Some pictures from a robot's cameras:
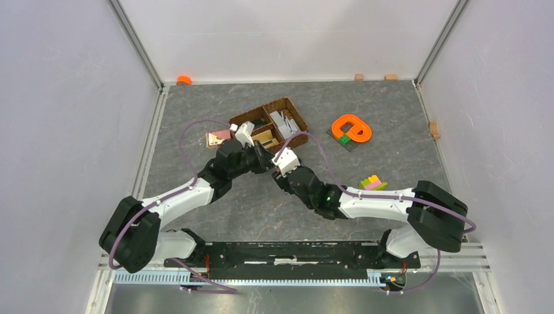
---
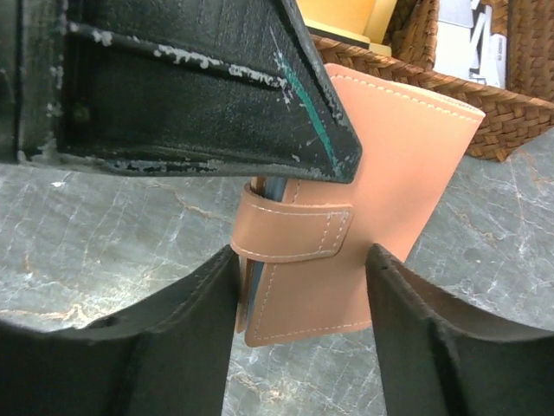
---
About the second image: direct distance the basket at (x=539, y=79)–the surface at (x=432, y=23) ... 117 millimeters
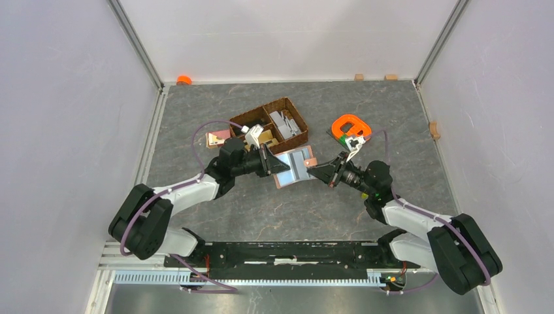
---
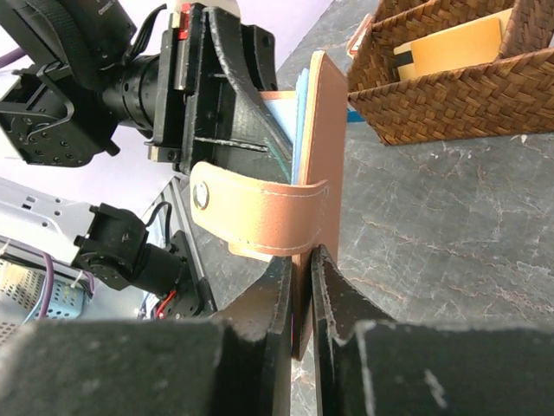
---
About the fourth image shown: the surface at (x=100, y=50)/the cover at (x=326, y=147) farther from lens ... The surface at (x=100, y=50)
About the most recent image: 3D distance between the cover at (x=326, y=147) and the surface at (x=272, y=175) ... 94 millimeters
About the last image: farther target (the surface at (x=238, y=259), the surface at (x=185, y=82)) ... The surface at (x=238, y=259)
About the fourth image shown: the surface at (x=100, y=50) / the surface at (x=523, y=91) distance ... 287 millimeters
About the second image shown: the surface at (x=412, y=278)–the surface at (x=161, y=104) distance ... 78 millimeters
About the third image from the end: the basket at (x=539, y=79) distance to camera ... 268 millimeters
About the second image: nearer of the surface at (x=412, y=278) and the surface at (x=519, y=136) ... The surface at (x=412, y=278)
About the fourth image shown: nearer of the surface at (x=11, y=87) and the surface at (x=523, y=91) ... The surface at (x=523, y=91)
